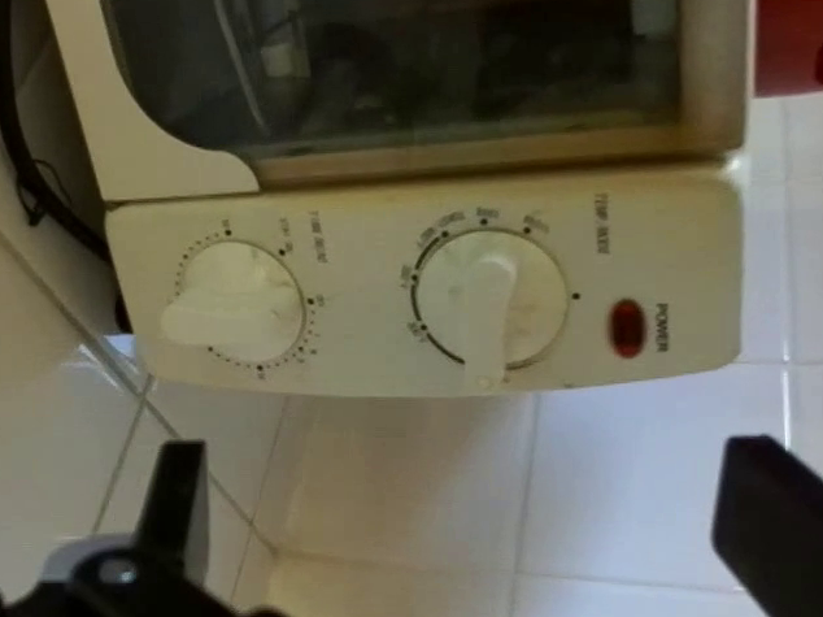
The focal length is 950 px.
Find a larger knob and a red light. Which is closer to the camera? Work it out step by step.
Larger knob: pixel (233, 313), depth ≈ 26.6 cm
Red light: pixel (625, 313), depth ≈ 24.1 cm
Comparison: 24.1 < 26.6
Closer to the camera: red light
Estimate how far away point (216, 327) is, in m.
0.271
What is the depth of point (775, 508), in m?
0.140
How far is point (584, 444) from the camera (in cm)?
43.7
